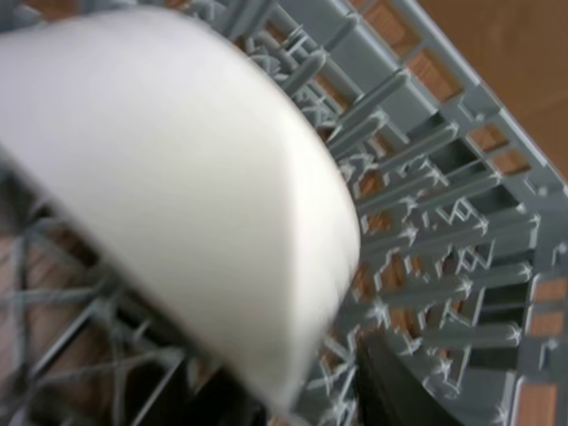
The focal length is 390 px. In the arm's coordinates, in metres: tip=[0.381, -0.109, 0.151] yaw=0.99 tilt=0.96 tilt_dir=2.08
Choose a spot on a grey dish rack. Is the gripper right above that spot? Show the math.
Grey dish rack: pixel (466, 290)
Going straight down, the gripper lands at: (166, 359)
Error right in the picture ≈ 0.152 m
Error up in the picture ≈ 0.041 m
Picture right, in the arm's axes = (cos(yaw), sin(yaw)) = (cos(0.99), sin(0.99)) = (0.549, 0.836)
Picture up, in the arm's axes = (-sin(yaw), cos(yaw)) = (-0.836, 0.549)
Move = error right × picture right + error up × picture up = 0.152 × (0.549, 0.836) + 0.041 × (-0.836, 0.549) = (0.049, 0.150) m
New position = tip + move = (0.381, -0.109) + (0.049, 0.150) = (0.430, 0.041) m
Length of the move = √(0.049² + 0.150²) = 0.158 m
Lined up (within 0.02 m)? 0.158 ≥ 0.02, so no
